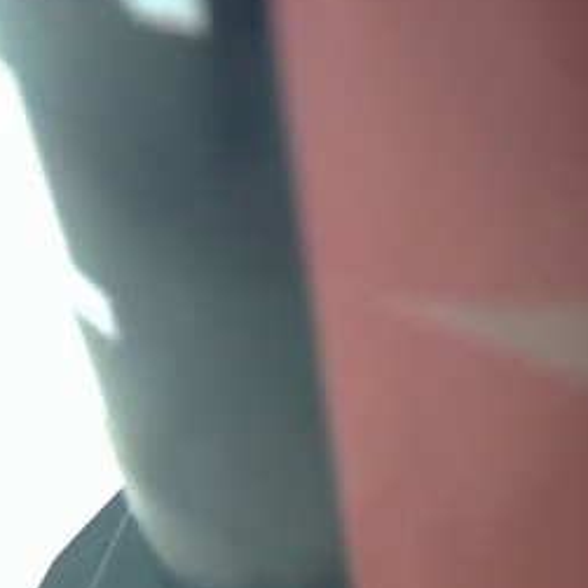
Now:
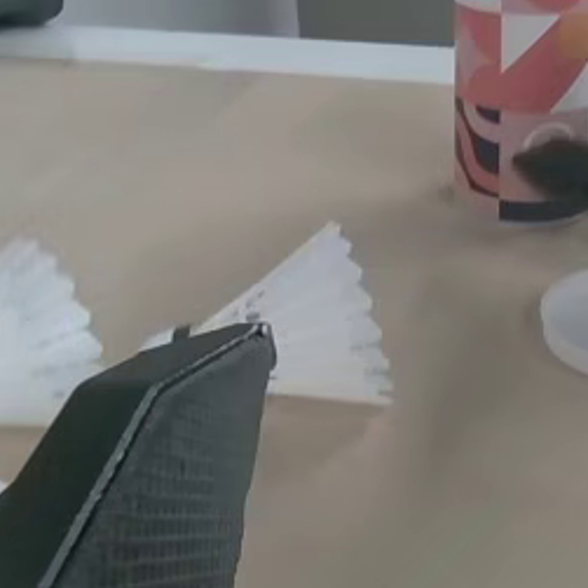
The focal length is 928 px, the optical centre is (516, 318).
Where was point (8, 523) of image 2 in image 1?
on the gripper
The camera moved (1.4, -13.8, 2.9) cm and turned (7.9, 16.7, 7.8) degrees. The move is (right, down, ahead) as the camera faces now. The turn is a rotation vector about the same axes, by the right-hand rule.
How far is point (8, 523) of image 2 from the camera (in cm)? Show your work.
Same point in image 1: it moves with the camera, so can't triangulate
Depth ≈ 6.1 cm
